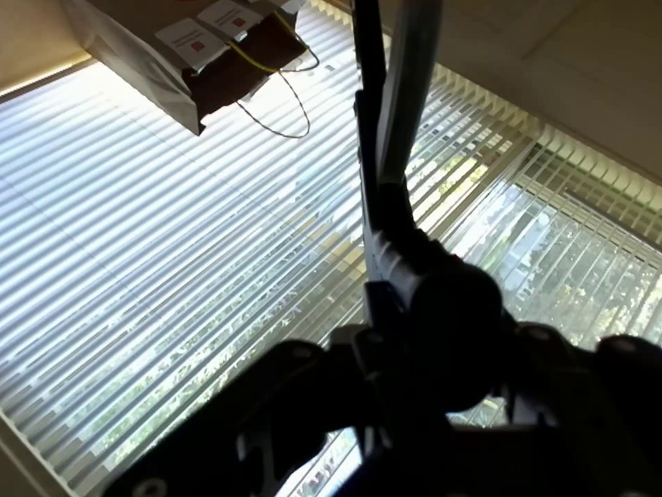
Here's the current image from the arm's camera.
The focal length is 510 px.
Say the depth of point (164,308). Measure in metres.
roughly 0.655 metres
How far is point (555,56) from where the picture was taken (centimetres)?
roughly 107.0 centimetres
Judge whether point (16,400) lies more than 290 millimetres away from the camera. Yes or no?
yes
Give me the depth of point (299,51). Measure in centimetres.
roughly 83.2 centimetres
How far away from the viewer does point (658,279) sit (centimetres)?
roughly 81.7 centimetres
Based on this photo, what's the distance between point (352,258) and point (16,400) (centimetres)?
roughly 44.7 centimetres
